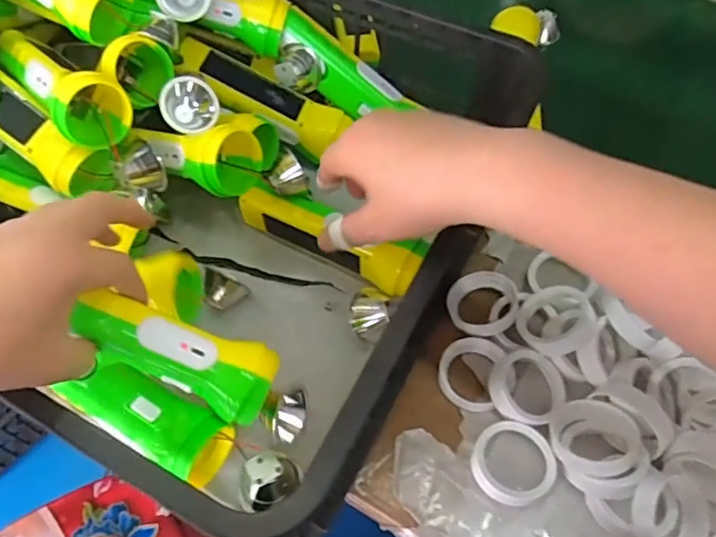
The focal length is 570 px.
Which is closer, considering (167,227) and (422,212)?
(422,212)

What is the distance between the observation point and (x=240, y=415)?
0.34 meters

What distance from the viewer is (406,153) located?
0.29 m

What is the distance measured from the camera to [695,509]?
0.38 metres

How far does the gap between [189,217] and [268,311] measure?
0.11 metres

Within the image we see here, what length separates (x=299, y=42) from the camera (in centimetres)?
46.2

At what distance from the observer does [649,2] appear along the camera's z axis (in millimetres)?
674

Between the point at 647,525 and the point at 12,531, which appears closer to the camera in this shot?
the point at 647,525

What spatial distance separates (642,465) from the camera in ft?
1.25

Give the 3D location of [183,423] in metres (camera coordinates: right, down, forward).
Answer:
(-0.110, 0.098, 0.353)

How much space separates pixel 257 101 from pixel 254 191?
78 mm

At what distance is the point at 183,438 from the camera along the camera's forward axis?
0.35m

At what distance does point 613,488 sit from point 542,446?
4.8cm

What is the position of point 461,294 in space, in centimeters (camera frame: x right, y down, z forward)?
(8.2, 2.1, 46.0)

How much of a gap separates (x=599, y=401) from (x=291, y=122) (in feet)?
1.02

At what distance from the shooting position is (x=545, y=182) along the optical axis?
263 millimetres

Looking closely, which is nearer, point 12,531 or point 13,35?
point 13,35

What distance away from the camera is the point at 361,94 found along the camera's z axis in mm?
474

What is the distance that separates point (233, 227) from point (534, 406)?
27.9 centimetres

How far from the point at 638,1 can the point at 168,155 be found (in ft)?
1.93

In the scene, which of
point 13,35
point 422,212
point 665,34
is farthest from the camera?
point 665,34

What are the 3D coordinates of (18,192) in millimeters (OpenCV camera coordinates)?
(-247, -55, 400)

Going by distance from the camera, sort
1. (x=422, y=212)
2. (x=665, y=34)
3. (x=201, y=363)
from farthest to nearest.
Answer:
(x=665, y=34)
(x=201, y=363)
(x=422, y=212)
